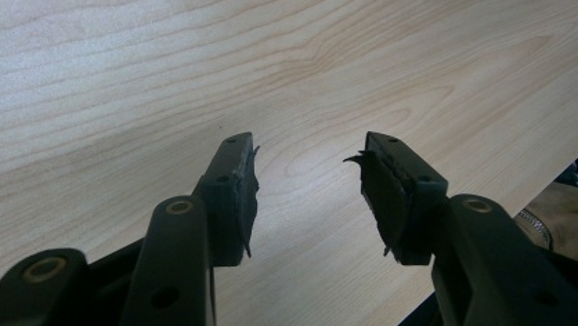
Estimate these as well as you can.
lens-to-point (468, 125) distance:
24 centimetres
viewer distance to point (379, 247):
20 centimetres
distance camera to point (7, 159):
12 centimetres
point (520, 188) range from camera:
26 centimetres
more remote of point (552, 100) and point (4, 185):
point (552, 100)
